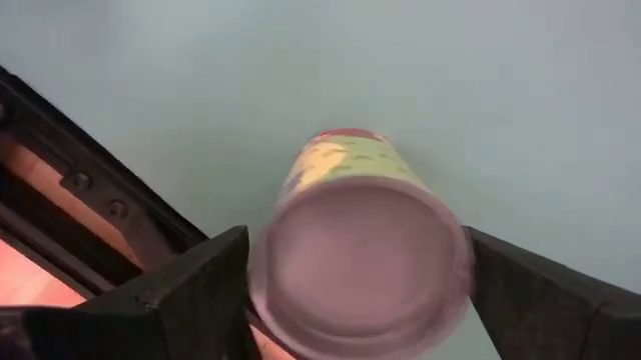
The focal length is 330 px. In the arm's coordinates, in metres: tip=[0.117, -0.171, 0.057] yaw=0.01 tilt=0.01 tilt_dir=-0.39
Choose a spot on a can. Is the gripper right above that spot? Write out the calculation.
Can: pixel (361, 249)
Where the gripper would land: (353, 239)
Gap right in the image ≈ 0.001 m
Gap up in the image ≈ 0.005 m, ignoring height (the point only appears below the landing spot because of the viewpoint)
Image right, in the arm's axes = (cos(yaw), sin(yaw)) = (cos(0.01), sin(0.01)) = (1.000, 0.010)
Image up, in the arm's axes = (-sin(yaw), cos(yaw)) = (-0.010, 1.000)
Move = gap right · image right + gap up · image up = 0.001 · (1.000, 0.010) + 0.005 · (-0.010, 1.000) = (0.001, 0.005) m
New position = tip + move = (0.117, -0.171) + (0.001, 0.005) = (0.118, -0.166) m
Distance to move = √(0.001² + 0.005²) = 0.005 m
Lined up (within 0.02 m)? 0.005 < 0.02, so yes
